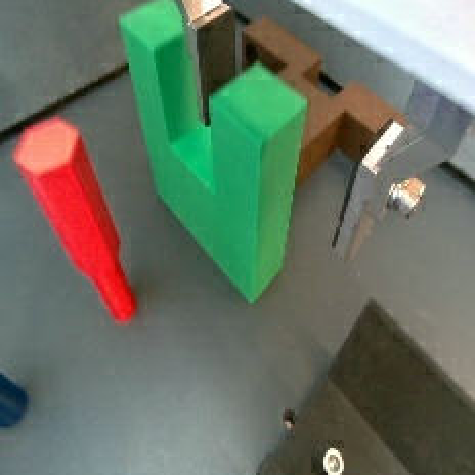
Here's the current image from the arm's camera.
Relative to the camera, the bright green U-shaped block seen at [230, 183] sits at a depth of 15 centimetres.
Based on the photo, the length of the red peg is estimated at 10 centimetres.
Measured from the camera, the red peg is 12 centimetres away.
